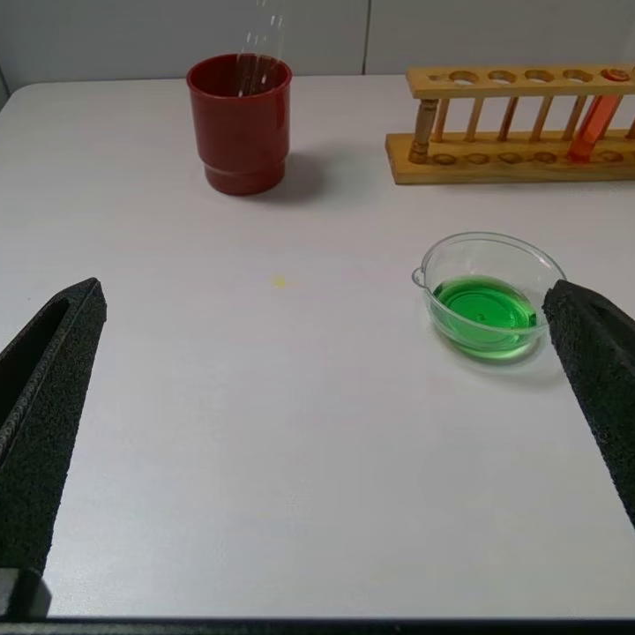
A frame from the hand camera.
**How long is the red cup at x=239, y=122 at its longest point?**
Approximately 4.5 inches.

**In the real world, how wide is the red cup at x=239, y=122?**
Approximately 2.9 inches.

